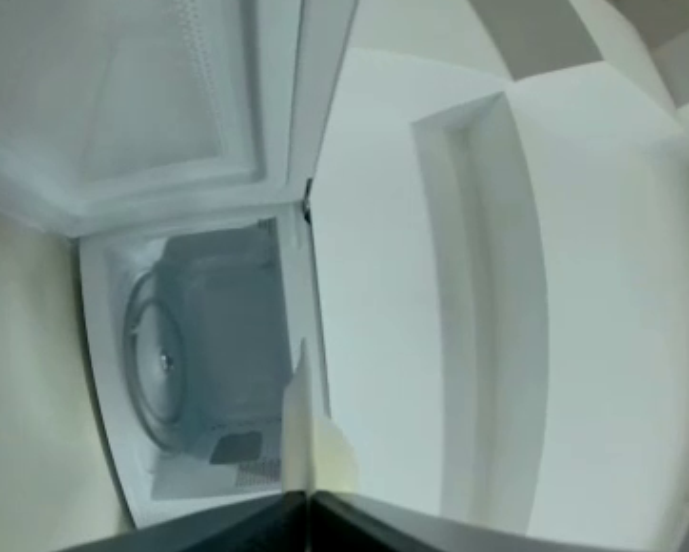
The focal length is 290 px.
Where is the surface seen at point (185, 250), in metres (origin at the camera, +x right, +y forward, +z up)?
(-0.228, 0.388, 0.046)

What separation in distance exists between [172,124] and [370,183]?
0.496 m

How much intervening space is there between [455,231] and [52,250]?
2.254 feet

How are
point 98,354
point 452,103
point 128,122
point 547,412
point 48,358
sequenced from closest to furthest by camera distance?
point 128,122, point 48,358, point 98,354, point 547,412, point 452,103

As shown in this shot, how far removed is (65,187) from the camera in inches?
6.32

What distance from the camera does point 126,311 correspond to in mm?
256

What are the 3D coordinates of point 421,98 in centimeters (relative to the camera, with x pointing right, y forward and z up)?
(15.8, 56.7, 36.6)

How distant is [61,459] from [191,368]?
0.289 metres

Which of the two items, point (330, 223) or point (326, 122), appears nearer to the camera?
point (326, 122)

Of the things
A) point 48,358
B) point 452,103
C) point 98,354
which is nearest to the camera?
point 48,358

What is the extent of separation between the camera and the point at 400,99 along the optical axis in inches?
22.48

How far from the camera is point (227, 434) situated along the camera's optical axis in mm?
362

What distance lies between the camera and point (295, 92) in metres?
0.141

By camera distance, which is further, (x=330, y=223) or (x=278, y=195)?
(x=330, y=223)

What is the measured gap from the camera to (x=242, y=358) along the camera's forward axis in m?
0.471

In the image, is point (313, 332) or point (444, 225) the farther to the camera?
point (444, 225)

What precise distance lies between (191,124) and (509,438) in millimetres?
764

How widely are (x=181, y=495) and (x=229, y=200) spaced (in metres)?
0.295

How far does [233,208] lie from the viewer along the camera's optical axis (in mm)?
254

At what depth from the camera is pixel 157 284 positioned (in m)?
0.344

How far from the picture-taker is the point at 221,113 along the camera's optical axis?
0.152 meters

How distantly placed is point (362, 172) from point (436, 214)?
0.599 feet

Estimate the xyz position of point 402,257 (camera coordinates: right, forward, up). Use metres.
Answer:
(0.119, 0.603, 0.039)
